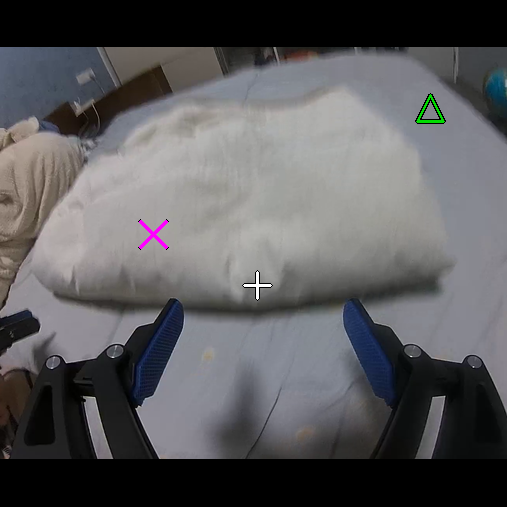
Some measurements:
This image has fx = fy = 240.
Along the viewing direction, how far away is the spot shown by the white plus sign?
0.185 m
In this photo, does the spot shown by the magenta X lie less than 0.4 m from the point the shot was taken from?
yes
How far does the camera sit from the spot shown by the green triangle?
0.330 m
